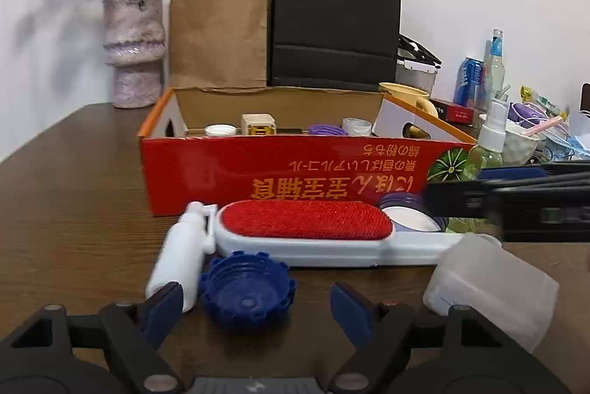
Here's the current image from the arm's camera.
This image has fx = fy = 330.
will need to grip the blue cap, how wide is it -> 53 millimeters
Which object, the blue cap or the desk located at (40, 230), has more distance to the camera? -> the desk
